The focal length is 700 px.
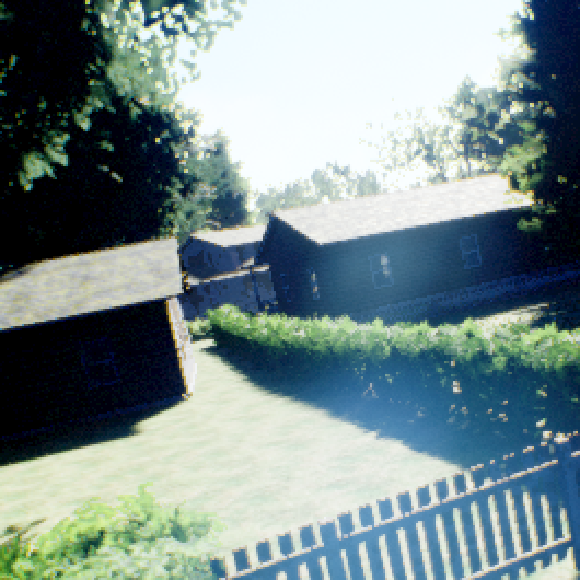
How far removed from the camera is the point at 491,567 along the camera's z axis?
6333 millimetres

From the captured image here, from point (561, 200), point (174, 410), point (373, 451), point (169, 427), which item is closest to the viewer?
point (373, 451)

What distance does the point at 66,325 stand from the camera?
24024 mm

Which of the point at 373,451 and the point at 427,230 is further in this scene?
the point at 427,230

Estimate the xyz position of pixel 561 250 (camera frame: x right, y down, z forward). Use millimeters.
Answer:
(12920, -1812, 32199)

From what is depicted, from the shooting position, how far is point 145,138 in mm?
42962

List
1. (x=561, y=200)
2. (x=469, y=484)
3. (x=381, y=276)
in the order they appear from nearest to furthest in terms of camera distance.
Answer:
(x=469, y=484) → (x=561, y=200) → (x=381, y=276)

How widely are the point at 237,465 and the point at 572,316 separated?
1554 centimetres

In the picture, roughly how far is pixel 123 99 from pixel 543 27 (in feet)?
73.4

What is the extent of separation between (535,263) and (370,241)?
30.7ft

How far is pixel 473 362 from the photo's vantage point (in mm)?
11620

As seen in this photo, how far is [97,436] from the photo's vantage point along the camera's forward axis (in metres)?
21.0

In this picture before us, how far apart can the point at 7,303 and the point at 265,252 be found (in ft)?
63.1

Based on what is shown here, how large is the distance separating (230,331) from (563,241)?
1638 cm

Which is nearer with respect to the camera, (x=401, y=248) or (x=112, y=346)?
(x=112, y=346)

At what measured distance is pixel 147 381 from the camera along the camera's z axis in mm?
24276

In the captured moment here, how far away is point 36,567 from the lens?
14.0 ft

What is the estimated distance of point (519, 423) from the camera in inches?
433

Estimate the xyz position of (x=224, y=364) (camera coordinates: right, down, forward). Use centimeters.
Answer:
(-293, 360, 3313)

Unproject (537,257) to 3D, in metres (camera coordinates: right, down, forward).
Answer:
(13.06, -1.66, 35.80)

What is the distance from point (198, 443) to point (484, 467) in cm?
838

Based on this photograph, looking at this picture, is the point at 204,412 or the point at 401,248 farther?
the point at 401,248

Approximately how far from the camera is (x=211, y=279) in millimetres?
78412
